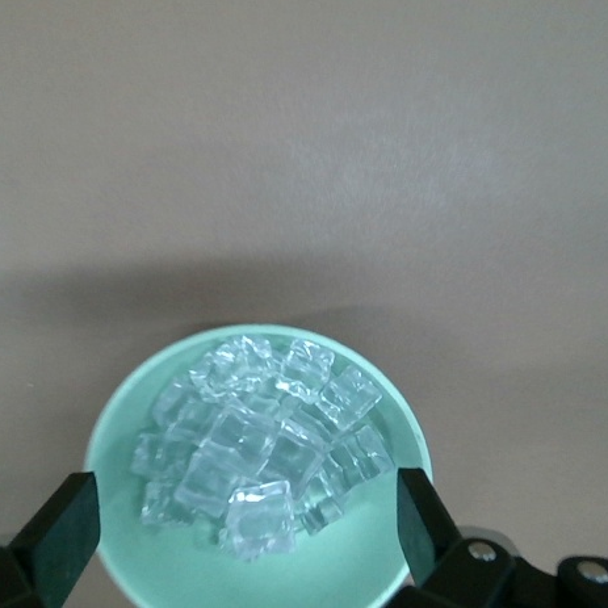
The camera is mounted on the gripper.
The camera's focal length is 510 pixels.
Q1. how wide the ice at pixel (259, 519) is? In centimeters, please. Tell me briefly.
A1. Measured across, the ice at pixel (259, 519) comes to 3.2 centimeters.

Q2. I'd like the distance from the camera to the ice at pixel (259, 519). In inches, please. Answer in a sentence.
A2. Relative to the camera, the ice at pixel (259, 519) sits at a depth of 9.0 inches.

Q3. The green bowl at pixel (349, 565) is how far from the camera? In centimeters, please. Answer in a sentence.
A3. The depth of the green bowl at pixel (349, 565) is 21.6 centimeters.

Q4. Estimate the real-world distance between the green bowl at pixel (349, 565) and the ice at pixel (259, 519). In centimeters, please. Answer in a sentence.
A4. The straight-line distance between the green bowl at pixel (349, 565) and the ice at pixel (259, 519) is 4.3 centimeters.

